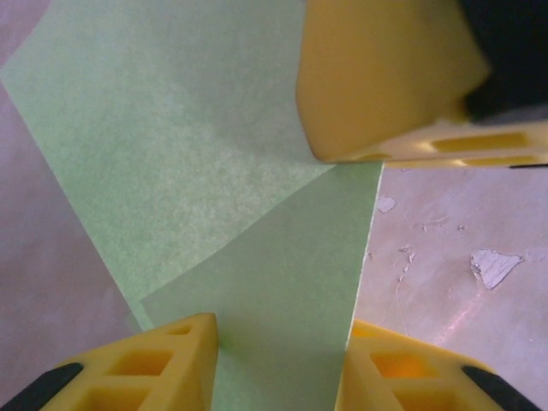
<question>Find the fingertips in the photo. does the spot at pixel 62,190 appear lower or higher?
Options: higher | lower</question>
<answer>higher</answer>
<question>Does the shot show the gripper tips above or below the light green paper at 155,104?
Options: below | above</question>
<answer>below</answer>
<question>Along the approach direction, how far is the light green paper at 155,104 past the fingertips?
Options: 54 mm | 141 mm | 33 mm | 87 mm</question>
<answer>54 mm</answer>
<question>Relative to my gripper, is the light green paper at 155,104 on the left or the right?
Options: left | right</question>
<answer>left</answer>
